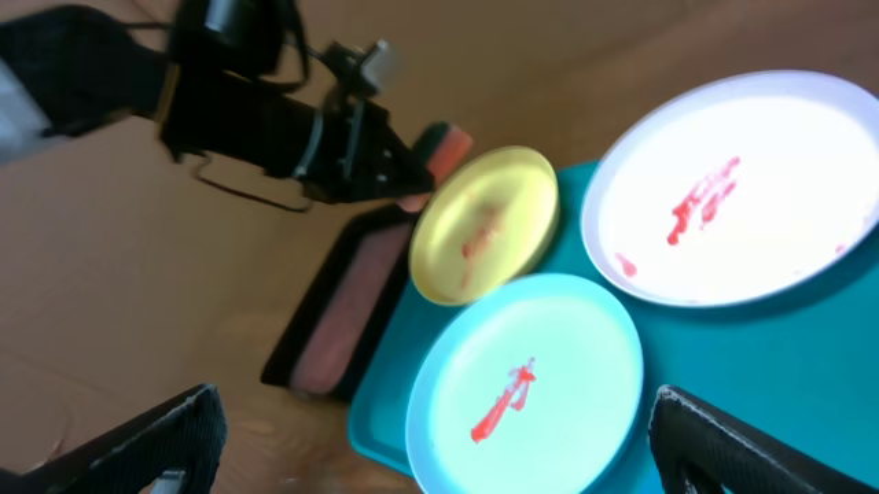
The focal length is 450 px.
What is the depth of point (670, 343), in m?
0.278
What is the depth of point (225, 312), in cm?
91.2
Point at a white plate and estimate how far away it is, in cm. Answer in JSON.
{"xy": [758, 146], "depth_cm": 30.6}
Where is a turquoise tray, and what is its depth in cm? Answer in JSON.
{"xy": [773, 357], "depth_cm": 23.7}
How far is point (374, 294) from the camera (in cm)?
56.4
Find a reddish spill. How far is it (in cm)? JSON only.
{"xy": [523, 375], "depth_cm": 33.0}
